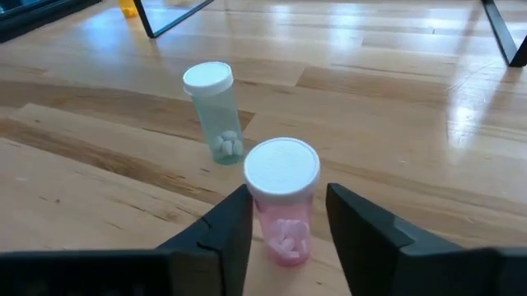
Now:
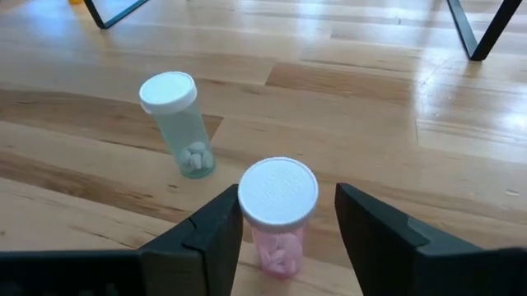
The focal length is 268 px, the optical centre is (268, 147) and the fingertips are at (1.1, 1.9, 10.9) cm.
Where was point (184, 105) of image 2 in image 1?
[222, 89]
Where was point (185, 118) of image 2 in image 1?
[221, 103]
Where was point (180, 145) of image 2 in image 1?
[214, 132]
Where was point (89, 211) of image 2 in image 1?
[129, 187]
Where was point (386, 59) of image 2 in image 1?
[418, 65]
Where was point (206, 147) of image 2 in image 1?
[237, 136]
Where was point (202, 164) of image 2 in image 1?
[232, 150]
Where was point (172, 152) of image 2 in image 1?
[207, 137]
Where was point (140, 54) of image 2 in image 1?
[182, 59]
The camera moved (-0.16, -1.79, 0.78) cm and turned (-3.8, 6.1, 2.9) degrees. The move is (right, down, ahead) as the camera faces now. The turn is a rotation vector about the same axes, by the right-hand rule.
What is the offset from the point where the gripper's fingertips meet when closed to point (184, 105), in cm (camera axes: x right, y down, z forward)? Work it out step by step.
Match in image 1: (222, 89)
Lens distortion: small
Corrected for the turn = (222, 89) rotated by (3.8, -6.1, -2.9) degrees = (187, 72)
Shift in y = 72 - 105 = -33 px
Pixels from centre = 72 - 147 = -75 px
Depth = (focal length × move down - pixels from centre × move ahead) / shift = (268 × (-1.79) - (-75) × 0.78) / (-33) = (-479.72 - (-58.5)) / (-33) = -421.22 / (-33) = 12.8 cm
Right of the camera = (x - centre x) × depth / focal length = (184 - 268) × 12.8 / 268 = -4.0 cm
Down from the camera = (y - centre y) × depth / focal length = (105 - 147) × 12.8 / 268 = -2.0 cm
Offset = (right, down, depth) - fingertips = (-4.0, -2.0, 12.8) - (1.1, 1.9, 10.9) = (-5.1, -3.9, 1.9) cm
Would the fingertips close on that exact spot? no
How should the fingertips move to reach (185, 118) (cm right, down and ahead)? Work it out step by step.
Match in image 1: (221, 103)
Lens distortion: small
Corrected for the turn = (221, 103) rotated by (3.8, -6.1, -2.9) degrees = (187, 86)
Shift in y = 86 - 118 = -32 px
Pixels from centre = 86 - 147 = -61 px
Depth = (focal length × move down - pixels from centre × move ahead) / shift = (268 × (-1.79) - (-61) × 0.78) / (-32) = (-479.72 - (-47.58)) / (-32) = -432.14 / (-32) = 13.5 cm
Right of the camera = (x - centre x) × depth / focal length = (185 - 268) × 13.5 / 268 = -4.2 cm
Down from the camera = (y - centre y) × depth / focal length = (118 - 147) × 13.5 / 268 = -1.5 cm
Offset = (right, down, depth) - fingertips = (-4.2, -1.5, 13.5) - (1.1, 1.9, 10.9) = (-5.3, -3.4, 2.6) cm
Would the fingertips close on that exact spot? no
